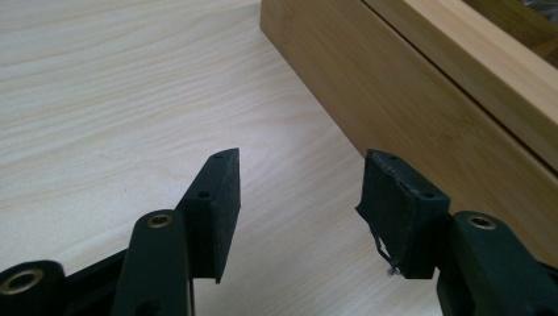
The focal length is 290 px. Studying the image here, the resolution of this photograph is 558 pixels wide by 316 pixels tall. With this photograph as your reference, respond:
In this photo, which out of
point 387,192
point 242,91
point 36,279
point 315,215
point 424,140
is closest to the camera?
point 36,279

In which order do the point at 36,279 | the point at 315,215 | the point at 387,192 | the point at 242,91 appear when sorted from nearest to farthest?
the point at 36,279 < the point at 387,192 < the point at 315,215 < the point at 242,91

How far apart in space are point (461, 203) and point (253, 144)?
11.1 cm

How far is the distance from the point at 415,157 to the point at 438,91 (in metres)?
0.04

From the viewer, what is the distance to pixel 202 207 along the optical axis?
0.07 metres

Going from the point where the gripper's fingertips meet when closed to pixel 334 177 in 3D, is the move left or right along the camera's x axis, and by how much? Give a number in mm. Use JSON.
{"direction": "right", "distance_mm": 23}

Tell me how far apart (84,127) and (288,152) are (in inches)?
4.76

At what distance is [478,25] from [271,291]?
0.14m

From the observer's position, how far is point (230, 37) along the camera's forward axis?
0.718 ft

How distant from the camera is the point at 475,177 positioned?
115mm

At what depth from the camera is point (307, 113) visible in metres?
0.19

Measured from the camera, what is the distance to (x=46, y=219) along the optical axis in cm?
13.8

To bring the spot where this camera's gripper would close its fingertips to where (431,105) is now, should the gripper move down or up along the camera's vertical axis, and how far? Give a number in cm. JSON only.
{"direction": "up", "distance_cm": 2.9}

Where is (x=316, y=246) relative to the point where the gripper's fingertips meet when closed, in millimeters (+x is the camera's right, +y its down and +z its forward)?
(9, 38, 32)

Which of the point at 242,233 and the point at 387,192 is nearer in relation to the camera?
the point at 387,192

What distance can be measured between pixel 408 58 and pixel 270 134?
87 millimetres

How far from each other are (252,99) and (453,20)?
0.388 feet

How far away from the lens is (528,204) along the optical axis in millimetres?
101

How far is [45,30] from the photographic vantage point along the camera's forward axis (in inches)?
8.00

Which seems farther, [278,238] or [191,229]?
[278,238]

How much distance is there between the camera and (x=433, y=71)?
113 mm

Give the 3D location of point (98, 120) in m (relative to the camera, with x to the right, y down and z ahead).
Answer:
(-0.108, -0.023, 0.169)

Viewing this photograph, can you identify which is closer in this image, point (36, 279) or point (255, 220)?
point (36, 279)

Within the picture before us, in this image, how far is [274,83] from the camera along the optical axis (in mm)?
200

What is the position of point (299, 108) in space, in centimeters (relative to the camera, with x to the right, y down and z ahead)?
(1.3, -3.3, 19.0)

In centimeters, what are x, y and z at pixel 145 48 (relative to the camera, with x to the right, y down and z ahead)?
(-9.6, -7.9, 20.4)

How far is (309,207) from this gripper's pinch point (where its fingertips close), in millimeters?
47
